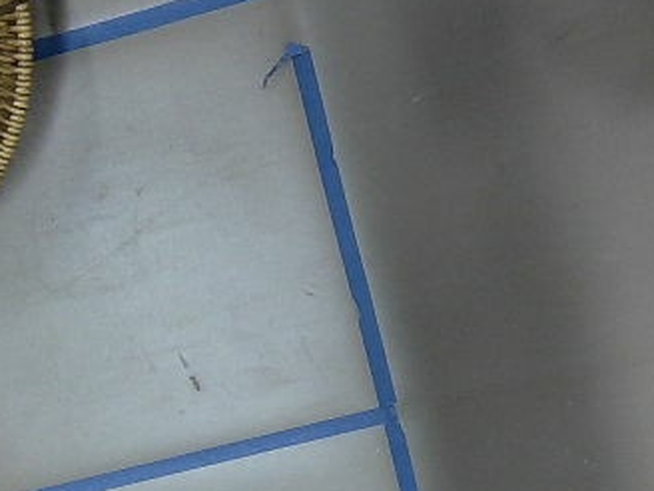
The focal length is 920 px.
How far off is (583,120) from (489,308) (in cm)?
10.8

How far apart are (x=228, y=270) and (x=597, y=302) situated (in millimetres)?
197

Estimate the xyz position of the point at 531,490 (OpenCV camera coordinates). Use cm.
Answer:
(11.4, 13.7, 51.7)

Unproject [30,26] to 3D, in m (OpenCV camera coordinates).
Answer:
(-0.136, -0.100, 0.422)

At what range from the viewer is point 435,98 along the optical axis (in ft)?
1.550

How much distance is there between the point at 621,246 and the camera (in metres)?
0.490

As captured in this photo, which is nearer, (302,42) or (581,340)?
(302,42)

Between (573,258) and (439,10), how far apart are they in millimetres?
146

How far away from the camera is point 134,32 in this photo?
0.461 meters

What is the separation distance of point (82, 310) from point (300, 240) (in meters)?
0.123

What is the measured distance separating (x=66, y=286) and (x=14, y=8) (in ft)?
0.476

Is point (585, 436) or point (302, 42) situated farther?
point (585, 436)

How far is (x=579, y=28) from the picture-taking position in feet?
1.533

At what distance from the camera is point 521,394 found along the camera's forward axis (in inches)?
19.89

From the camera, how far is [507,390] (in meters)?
0.505

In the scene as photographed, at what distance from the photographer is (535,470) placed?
1.688 feet

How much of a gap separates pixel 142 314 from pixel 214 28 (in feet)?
0.504

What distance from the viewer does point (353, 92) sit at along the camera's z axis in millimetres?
470

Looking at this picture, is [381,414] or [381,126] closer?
[381,126]

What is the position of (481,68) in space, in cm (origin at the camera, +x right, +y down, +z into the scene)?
(7.7, -8.8, 47.0)

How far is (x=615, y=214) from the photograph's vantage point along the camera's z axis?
487mm
